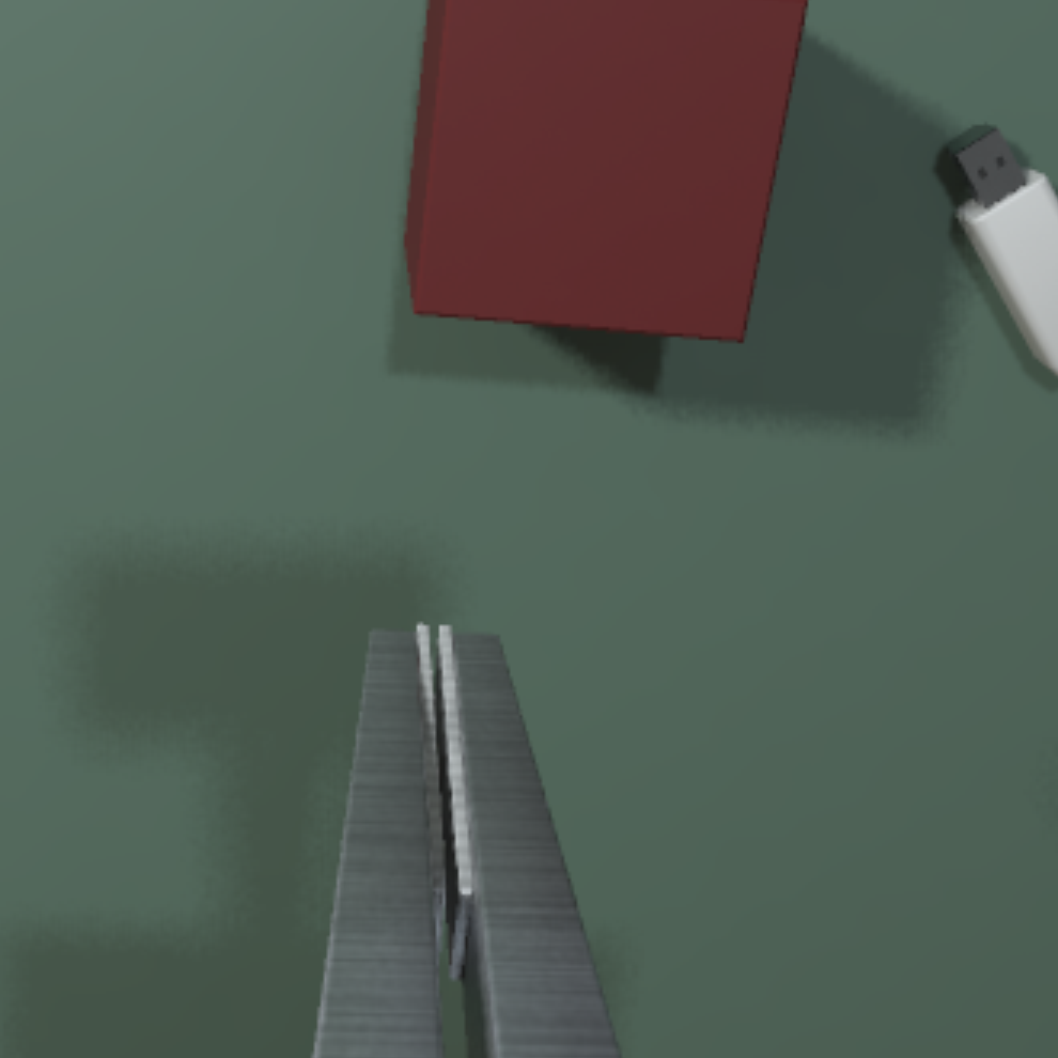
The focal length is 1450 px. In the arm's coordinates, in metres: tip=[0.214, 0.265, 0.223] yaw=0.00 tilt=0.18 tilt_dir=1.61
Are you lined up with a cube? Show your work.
Cube: at (597, 145)
Going straight down, the gripper lands at: (394, 279)
Offset right in the image ≈ 0.026 m
Offset up in the image ≈ 0.033 m
Image right, in the arm's axes = (cos(yaw), sin(yaw)) = (cos(0.00), sin(0.00)) = (1.000, 0.000)
Image up, in the arm's axes = (-sin(yaw), cos(yaw)) = (0.000, 1.000)
Move = offset right * image right + offset up * image up = 0.026 * (1.000, 0.000) + 0.033 * (0.000, 1.000) = (0.026, 0.033) m
New position = tip + move = (0.214, 0.265) + (0.026, 0.033) = (0.240, 0.298) m
Length of the move = sqrt(0.026^2 + 0.033^2) = 0.042 m
Lined up (within 0.02 m)? 0.042 >= 0.02, so no
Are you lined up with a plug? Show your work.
Plug: at (1037, 258)
Going straight down, the gripper lands at: (394, 279)
Offset right in the image ≈ 0.113 m
Offset up in the image ≈ 0.011 m
Image right, in the arm's axes = (cos(yaw), sin(yaw)) = (cos(0.00), sin(0.00)) = (1.000, 0.000)
Image up, in the arm's axes = (-sin(yaw), cos(yaw)) = (0.000, 1.000)
Move = offset right * image right + offset up * image up = 0.113 * (1.000, 0.000) + 0.011 * (0.000, 1.000) = (0.113, 0.011) m
New position = tip + move = (0.214, 0.265) + (0.113, 0.011) = (0.327, 0.276) m
Length of the move = sqrt(0.113^2 + 0.011^2) = 0.114 m
Lined up (within 0.02 m)? 0.114 >= 0.02, so no
